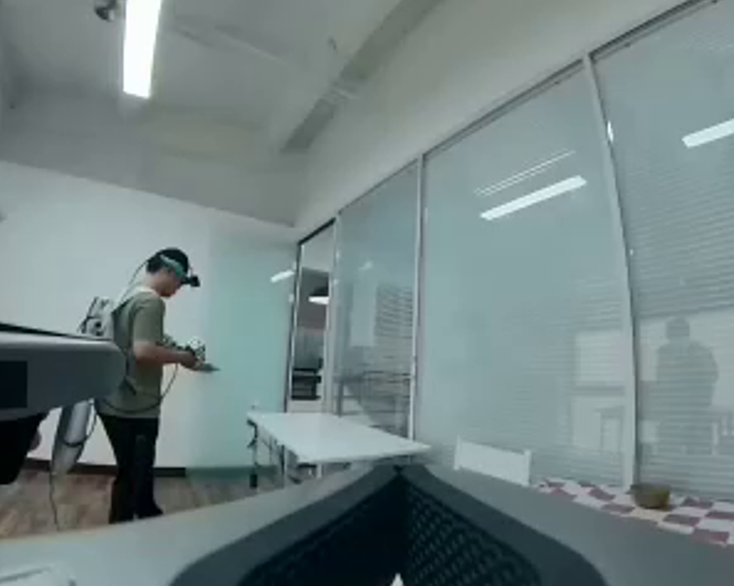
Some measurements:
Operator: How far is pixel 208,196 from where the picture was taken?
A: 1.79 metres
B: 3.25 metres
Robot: B
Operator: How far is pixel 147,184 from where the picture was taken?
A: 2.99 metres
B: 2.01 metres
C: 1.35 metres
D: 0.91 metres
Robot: A
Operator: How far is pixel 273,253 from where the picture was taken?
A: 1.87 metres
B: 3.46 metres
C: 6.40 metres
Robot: B
